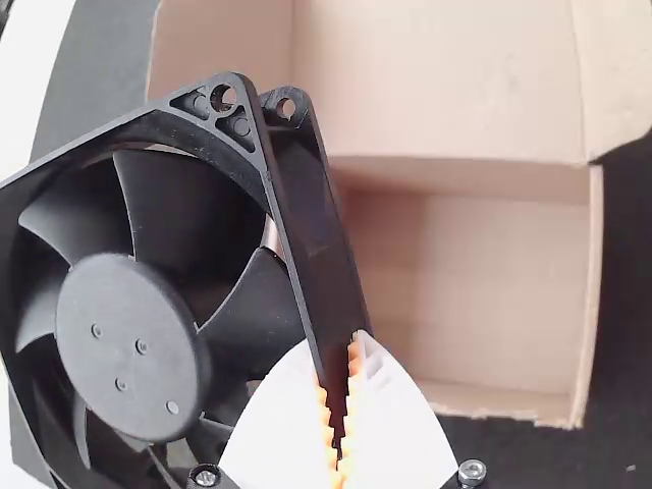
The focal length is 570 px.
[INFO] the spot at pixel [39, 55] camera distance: 630 millimeters
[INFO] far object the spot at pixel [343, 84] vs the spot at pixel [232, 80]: the spot at pixel [343, 84]
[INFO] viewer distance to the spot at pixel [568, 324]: 313 millimeters
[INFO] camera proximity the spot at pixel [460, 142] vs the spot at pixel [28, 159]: the spot at pixel [460, 142]
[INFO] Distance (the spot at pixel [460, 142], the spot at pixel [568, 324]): 137 millimeters
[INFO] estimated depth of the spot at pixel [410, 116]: 273 millimeters
